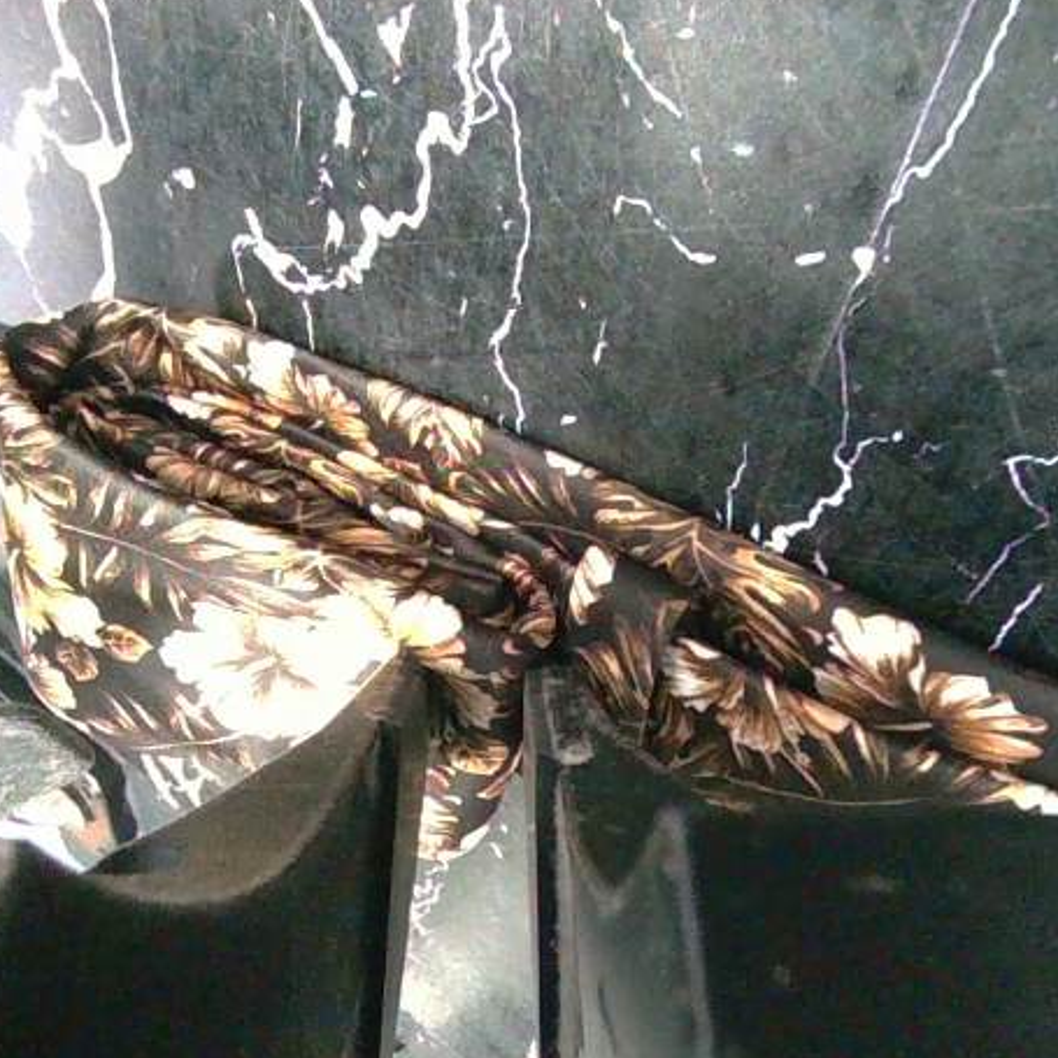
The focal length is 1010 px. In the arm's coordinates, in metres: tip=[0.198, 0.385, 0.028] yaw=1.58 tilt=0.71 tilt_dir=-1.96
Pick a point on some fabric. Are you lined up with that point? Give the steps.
Fabric: at (287, 529)
Going straight down, the gripper lands at: (525, 627)
Gap right in the image ~ -0.025 m
Gap up in the image ~ 0.020 m
Image right, in the arm's axes = (cos(yaw), sin(yaw)) = (cos(1.58), sin(1.58)) = (-0.009, 1.000)
Image up, in the arm's axes = (-sin(yaw), cos(yaw)) = (-1.000, -0.009)
Move = gap right * image right + gap up * image up = -0.025 * (-0.009, 1.000) + 0.020 * (-1.000, -0.009) = (-0.020, -0.025) m
Target = tip + move = (0.198, 0.385) + (-0.020, -0.025) = (0.178, 0.360) m
Length of the move = sqrt((-0.020)**2 + (-0.025)**2) = 0.032 m
Lined up (within 0.02 m)? 0.032 >= 0.02, so no
